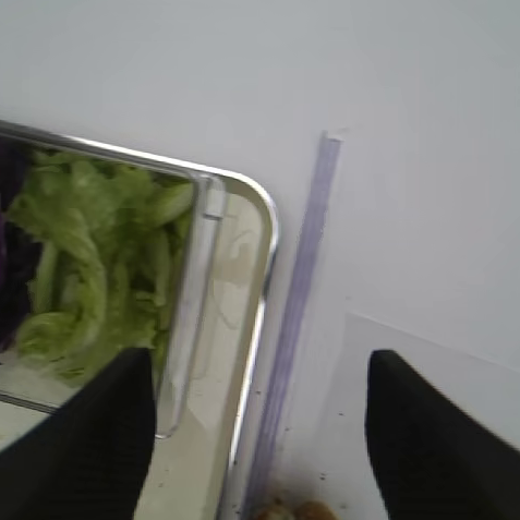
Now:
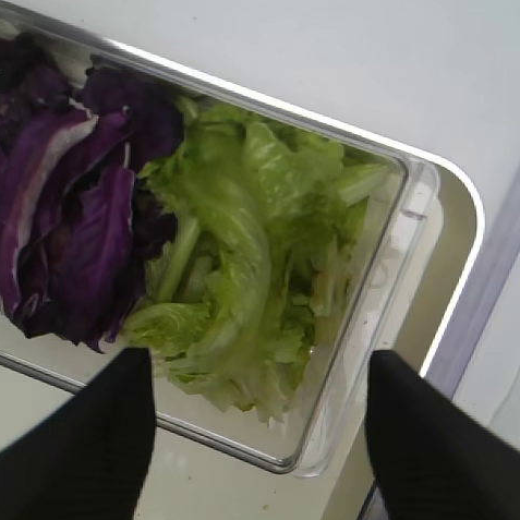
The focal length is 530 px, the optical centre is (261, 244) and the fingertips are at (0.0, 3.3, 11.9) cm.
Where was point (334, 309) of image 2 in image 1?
[169, 298]
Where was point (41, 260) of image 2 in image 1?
out of view
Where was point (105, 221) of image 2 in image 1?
out of view
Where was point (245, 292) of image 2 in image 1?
[100, 295]
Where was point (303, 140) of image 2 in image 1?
[118, 170]
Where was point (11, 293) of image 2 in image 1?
out of view
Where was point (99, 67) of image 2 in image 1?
out of view
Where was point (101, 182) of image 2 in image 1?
out of view
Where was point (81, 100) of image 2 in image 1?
out of view
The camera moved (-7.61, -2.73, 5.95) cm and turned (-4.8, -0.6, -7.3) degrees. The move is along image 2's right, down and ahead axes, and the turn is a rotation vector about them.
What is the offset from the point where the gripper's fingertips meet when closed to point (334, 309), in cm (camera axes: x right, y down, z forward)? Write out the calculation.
Same point in image 1: (169, 298)
Lens distortion: small
Corrected for the turn = (169, 298) rotated by (4.8, 0.6, 7.3) degrees = (172, 242)
Shift in x = 172 - 334 = -162 px
Pixels from centre = 172 - 261 = -89 px
Depth = (focal length * move right - pixels from centre * move ahead) / shift = (530 * (-7.61) - (-89) * 5.95) / (-162) = (-4033.3 - (-529.55)) / (-162) = -3503.75 / (-162) = 21.6 cm
Right of the camera = (x - centre x) * depth / focal length = (334 - 261) * 21.6 / 530 = 3.0 cm
Down from the camera = (y - centre y) * depth / focal length = (309 - 244) * 21.6 / 530 = 2.6 cm
Offset = (right, down, depth) - fingertips = (3.0, 2.6, 21.6) - (0.0, 3.3, 11.9) = (3.0, -0.7, 9.7) cm
Between the fingers? no
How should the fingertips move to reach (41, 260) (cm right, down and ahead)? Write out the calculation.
Same point in image 1: out of view, so can't triangulate
Depth ~ 24.0 cm
Right of the camera ~ -9.8 cm
Down from the camera ~ 0.7 cm
Offset = (right, down, depth) - fingertips = (-9.8, 0.7, 24.0) - (0.0, 3.3, 11.9) = (-9.8, -2.6, 12.1) cm
Between the fingers? no
